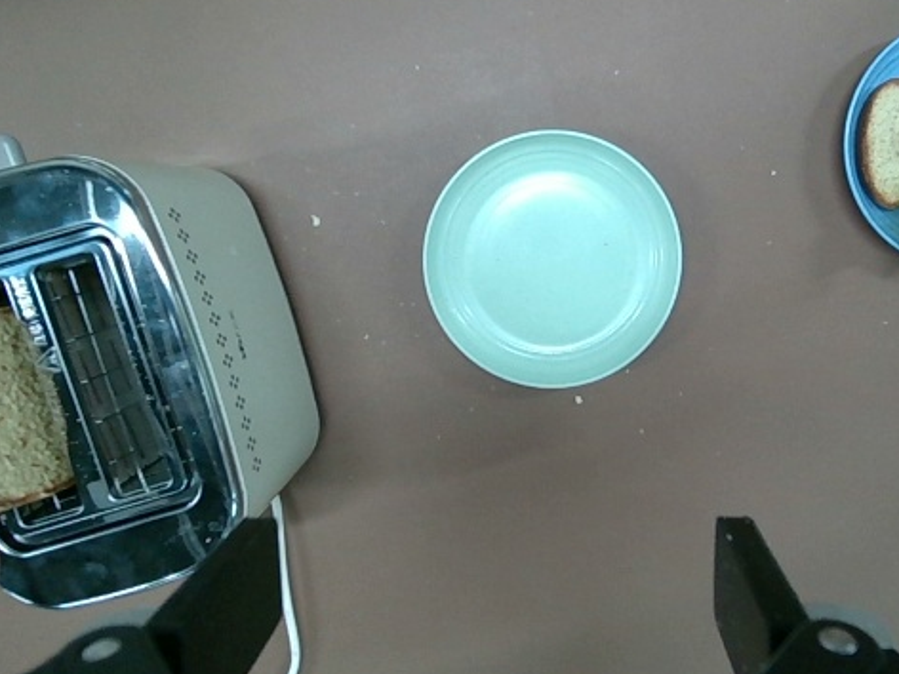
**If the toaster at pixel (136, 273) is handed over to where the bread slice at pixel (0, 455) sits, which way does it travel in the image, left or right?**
left

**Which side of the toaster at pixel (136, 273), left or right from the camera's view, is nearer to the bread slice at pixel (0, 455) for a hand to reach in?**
left

